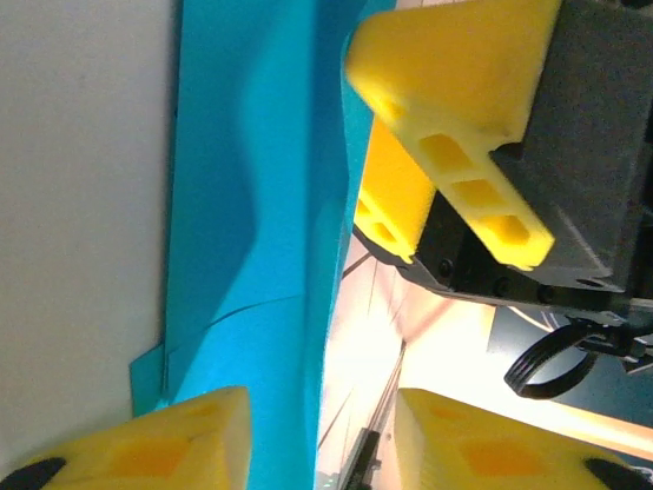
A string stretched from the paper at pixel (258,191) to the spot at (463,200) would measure 2 inches.
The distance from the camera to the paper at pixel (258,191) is 4 inches.
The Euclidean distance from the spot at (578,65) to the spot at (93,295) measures 4 inches.
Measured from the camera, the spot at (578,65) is 3 inches away.
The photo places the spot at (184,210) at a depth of 3 inches.
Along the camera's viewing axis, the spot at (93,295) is 3 inches out.
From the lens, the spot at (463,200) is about 4 inches away.
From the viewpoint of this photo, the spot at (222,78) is 3 inches away.
